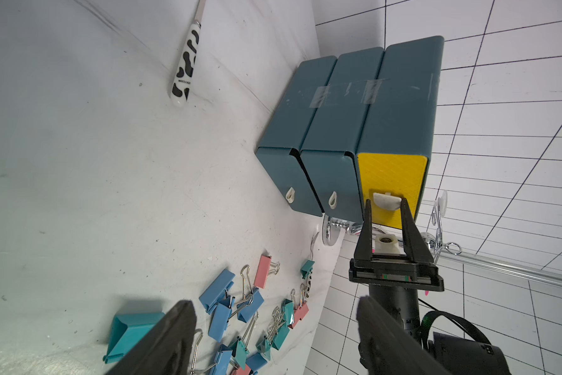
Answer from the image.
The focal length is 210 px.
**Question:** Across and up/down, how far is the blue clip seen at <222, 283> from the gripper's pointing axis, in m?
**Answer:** Left 0.065 meters, down 0.158 meters

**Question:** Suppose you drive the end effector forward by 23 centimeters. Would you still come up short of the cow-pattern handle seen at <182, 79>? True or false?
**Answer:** False

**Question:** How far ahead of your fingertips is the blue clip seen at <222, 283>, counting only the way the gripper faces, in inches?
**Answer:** ~5.7 inches

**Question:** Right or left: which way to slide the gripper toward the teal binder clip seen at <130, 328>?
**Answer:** Left

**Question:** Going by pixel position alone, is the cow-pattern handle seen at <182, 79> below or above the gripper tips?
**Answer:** Above

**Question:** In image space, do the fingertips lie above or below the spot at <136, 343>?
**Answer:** Above

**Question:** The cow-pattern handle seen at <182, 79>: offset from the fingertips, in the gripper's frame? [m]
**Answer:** Left 0.085 meters, up 0.082 meters, forward 0.167 meters

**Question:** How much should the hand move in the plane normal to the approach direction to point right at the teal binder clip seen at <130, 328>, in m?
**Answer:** Left 0.123 meters, down 0.100 meters

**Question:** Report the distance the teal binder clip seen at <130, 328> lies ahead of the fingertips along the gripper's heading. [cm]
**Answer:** ~5.2 centimeters

